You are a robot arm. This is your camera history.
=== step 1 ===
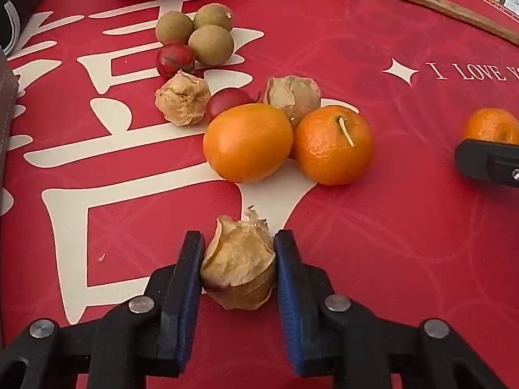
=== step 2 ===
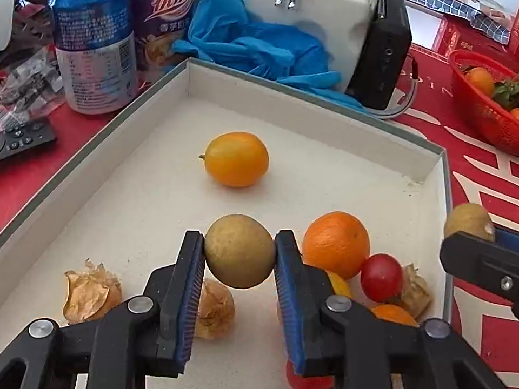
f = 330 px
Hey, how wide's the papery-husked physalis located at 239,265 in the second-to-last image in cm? approx. 2.3 cm
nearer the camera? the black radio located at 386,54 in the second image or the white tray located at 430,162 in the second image the white tray
